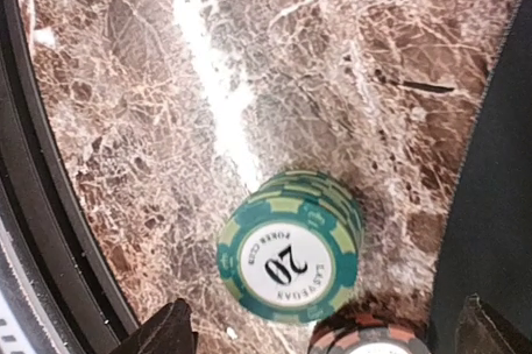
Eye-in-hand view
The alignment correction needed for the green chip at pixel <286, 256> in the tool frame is 0.01 m left and 0.01 m up.
